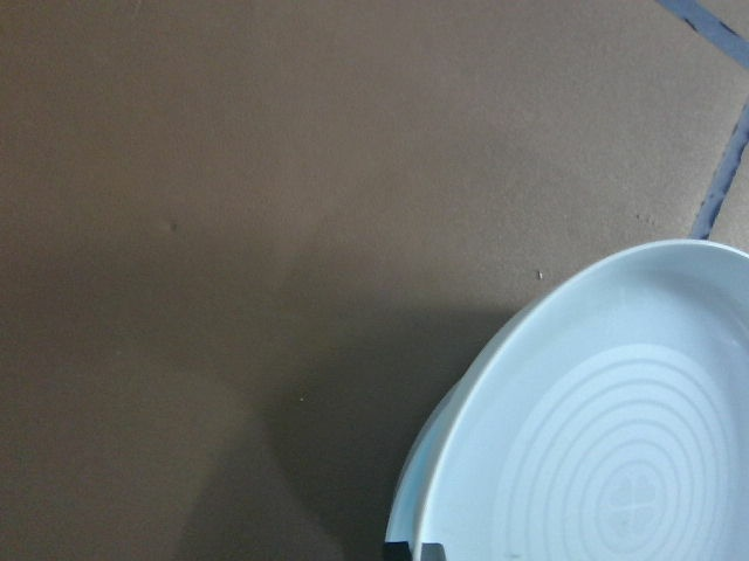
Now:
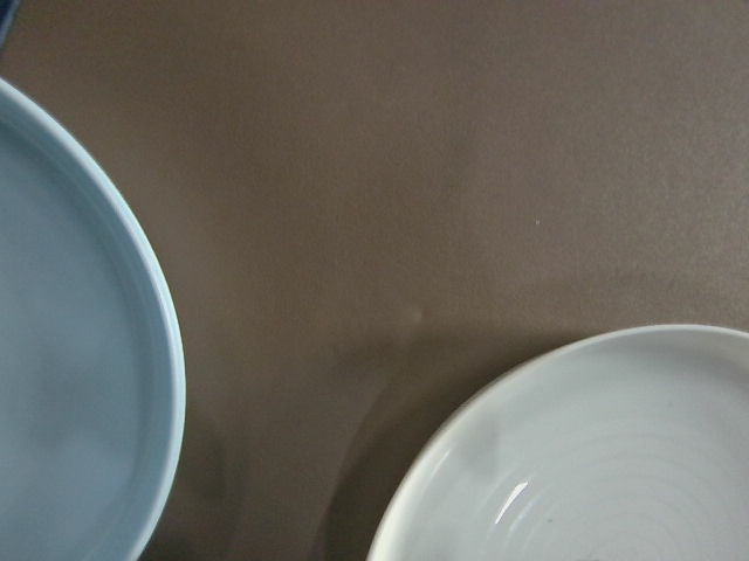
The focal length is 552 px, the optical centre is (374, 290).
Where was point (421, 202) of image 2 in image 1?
out of view
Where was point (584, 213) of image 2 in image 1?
out of view
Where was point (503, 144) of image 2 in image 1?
out of view
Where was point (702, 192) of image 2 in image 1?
out of view
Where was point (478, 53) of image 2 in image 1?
out of view
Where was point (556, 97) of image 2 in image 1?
out of view
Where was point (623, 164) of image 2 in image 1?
out of view
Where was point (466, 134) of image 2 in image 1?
out of view
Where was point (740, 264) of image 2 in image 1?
out of view
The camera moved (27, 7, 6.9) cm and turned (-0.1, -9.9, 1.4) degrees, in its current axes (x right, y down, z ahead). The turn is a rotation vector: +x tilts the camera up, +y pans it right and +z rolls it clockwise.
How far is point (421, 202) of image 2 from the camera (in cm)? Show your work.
In image 1: out of view, so can't triangulate
Depth ~ 16.4 cm
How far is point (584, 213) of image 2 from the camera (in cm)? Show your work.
In image 1: out of view, so can't triangulate
Depth ~ 17.0 cm
